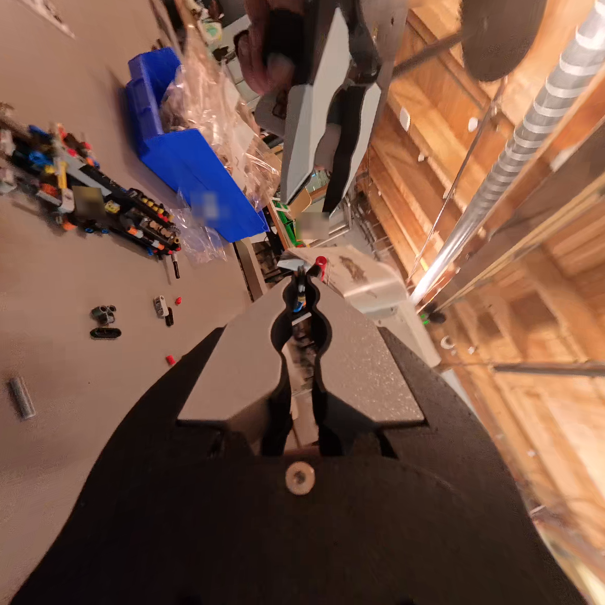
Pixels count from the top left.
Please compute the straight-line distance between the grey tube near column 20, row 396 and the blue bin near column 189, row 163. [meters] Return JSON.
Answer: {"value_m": 0.379}
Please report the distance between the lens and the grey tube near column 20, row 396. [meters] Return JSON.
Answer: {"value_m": 0.142}
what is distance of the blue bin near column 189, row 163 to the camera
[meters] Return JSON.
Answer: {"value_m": 0.404}
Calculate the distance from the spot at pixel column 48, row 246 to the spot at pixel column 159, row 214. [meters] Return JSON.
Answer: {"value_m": 0.125}
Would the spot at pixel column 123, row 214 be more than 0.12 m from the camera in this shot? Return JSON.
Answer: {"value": true}
